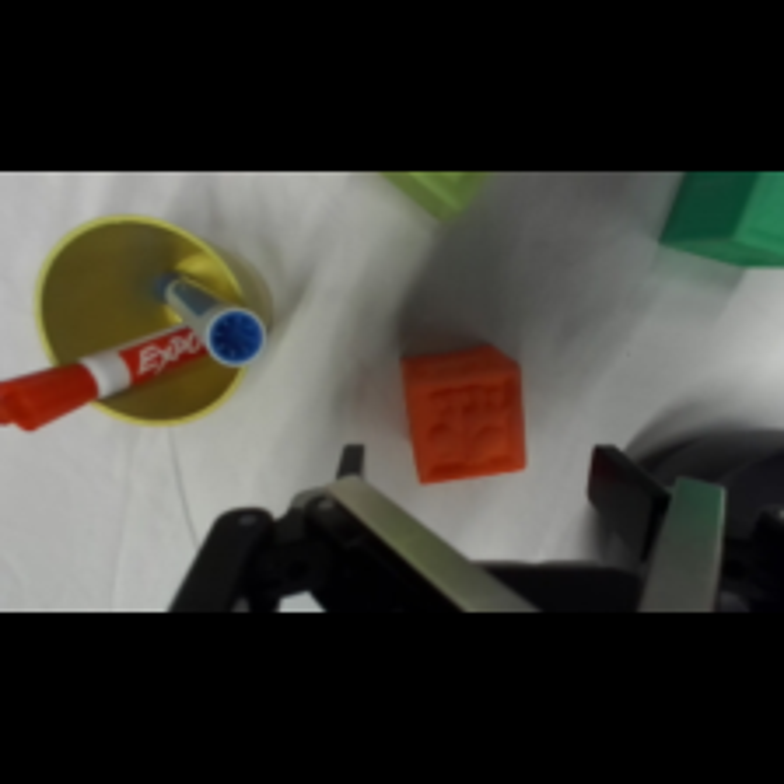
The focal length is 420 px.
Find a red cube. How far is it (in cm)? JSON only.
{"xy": [463, 414], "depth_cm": 21.0}
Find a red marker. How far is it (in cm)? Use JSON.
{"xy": [110, 372], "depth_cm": 16.3}
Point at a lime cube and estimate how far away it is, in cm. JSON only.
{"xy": [439, 190], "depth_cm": 17.8}
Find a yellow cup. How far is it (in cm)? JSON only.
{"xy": [148, 320], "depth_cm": 22.1}
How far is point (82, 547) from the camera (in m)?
0.279
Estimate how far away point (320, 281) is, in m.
0.235
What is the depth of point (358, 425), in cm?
26.1
